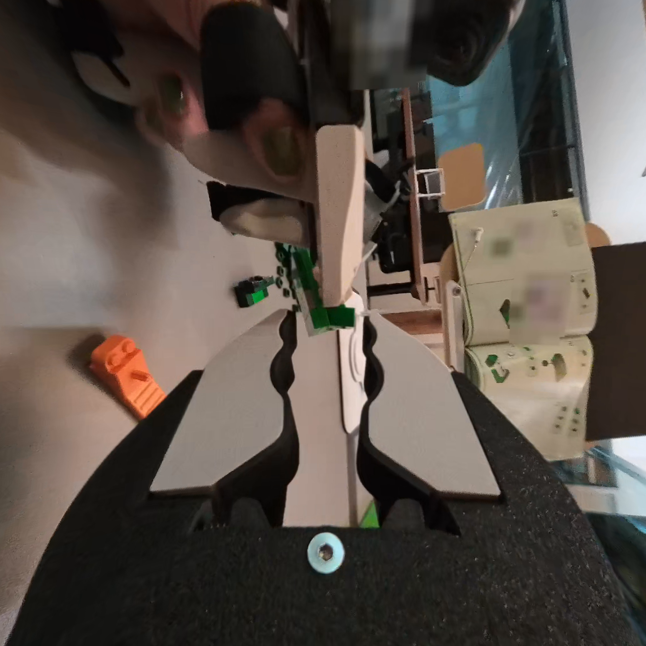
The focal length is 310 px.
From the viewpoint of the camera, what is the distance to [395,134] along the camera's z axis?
74.17 inches

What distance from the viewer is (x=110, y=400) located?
0.135 metres

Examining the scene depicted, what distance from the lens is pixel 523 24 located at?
3882 millimetres

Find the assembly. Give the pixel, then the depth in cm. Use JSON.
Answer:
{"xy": [329, 317], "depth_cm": 12.4}

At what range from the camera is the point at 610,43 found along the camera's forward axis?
3394 millimetres

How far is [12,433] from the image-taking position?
0.104m

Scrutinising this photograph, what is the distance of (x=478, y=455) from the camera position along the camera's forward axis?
6.7cm

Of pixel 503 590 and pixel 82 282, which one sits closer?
pixel 503 590

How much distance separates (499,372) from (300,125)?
15.80 inches

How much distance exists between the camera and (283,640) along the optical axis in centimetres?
3.9

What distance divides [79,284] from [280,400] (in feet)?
0.349

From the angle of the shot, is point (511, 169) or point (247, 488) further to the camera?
point (511, 169)

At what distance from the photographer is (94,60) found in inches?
5.22

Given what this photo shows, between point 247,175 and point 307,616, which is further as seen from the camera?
point 247,175

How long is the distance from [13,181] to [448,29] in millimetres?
193

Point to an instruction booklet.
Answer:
[519,329]

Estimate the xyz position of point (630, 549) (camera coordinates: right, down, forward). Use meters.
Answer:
(3.693, 2.724, 3.486)

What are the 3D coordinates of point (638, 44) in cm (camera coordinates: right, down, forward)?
(326.0, -285.7, 328.9)

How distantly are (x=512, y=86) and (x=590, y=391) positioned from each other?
4.870 metres
